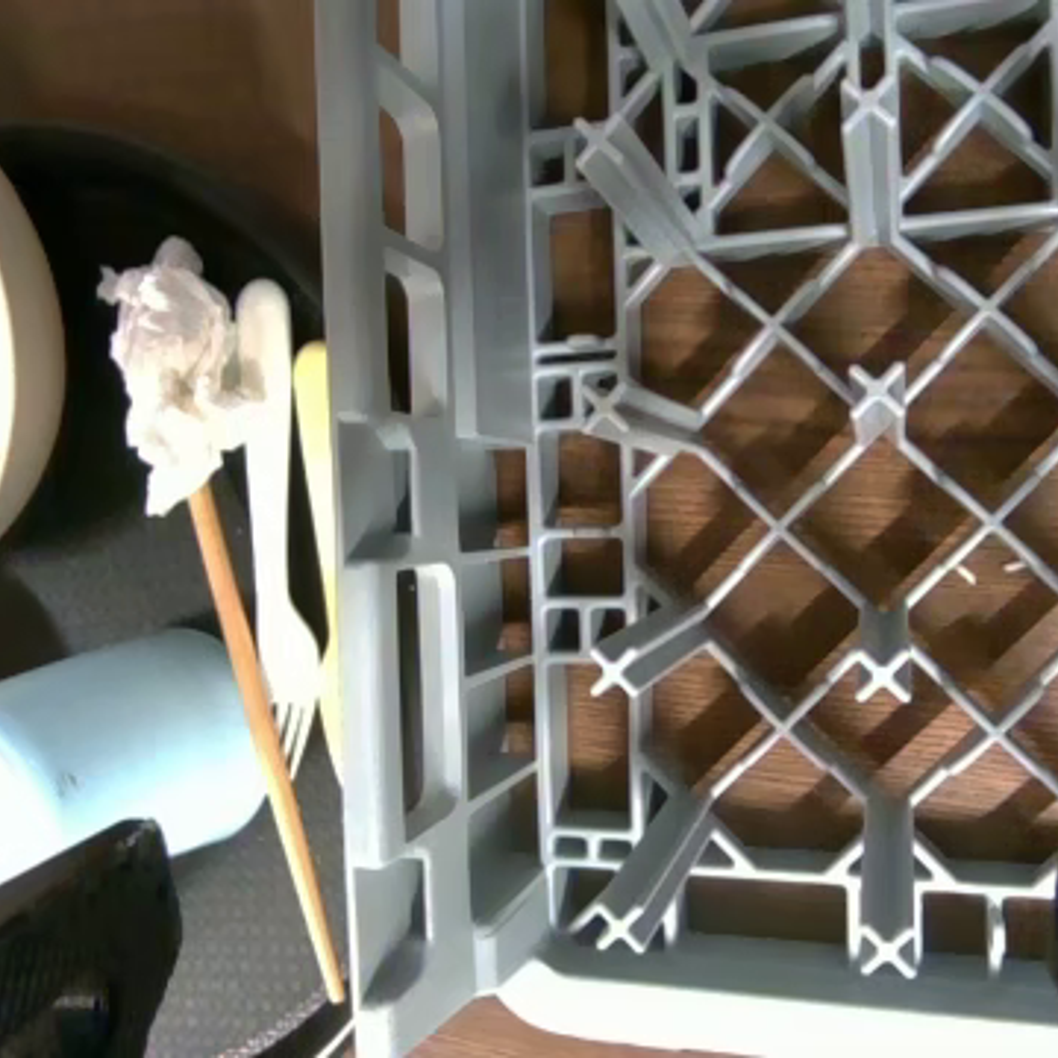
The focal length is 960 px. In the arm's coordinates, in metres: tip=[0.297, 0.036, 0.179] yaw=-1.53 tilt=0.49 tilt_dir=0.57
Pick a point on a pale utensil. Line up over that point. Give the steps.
Pale utensil: pixel (277, 592)
Where the gripper would land: (784, 648)
Offset right in the image ≈ -0.160 m
Offset up in the image ≈ 0.011 m
Image right, in the arm's axes = (cos(yaw), sin(yaw)) = (cos(-1.53), sin(-1.53)) = (0.041, -0.999)
Image up, in the arm's axes = (-sin(yaw), cos(yaw)) = (0.999, 0.041)
Move = offset right × image right + offset up × image up = -0.160 × (0.041, -0.999) + 0.011 × (0.999, 0.041) = (0.004, 0.160) m
New position = tip + move = (0.297, 0.036) + (0.004, 0.160) = (0.301, 0.196) m
Distance to move = √(0.004² + 0.160²) = 0.160 m
Already lined up (within 0.02 m)? 0.160 ≥ 0.02, so no
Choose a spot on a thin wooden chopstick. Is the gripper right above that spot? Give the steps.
Thin wooden chopstick: pixel (289, 839)
Where the gripper would land: (784, 648)
Offset right in the image ≈ -0.156 m
Offset up in the image ≈ -0.068 m
Image right, in the arm's axes = (cos(yaw), sin(yaw)) = (cos(-1.53), sin(-1.53)) = (0.041, -0.999)
Image up, in the arm's axes = (-sin(yaw), cos(yaw)) = (0.999, 0.041)
Move = offset right × image right + offset up × image up = -0.156 × (0.041, -0.999) + (-0.068) × (0.999, 0.041) = (-0.074, 0.153) m
New position = tip + move = (0.297, 0.036) + (-0.074, 0.153) = (0.223, 0.189) m
Distance to move = √((-0.074)² + 0.153²) = 0.170 m
Lined up (within 0.02 m)? 0.170 ≥ 0.02, so no
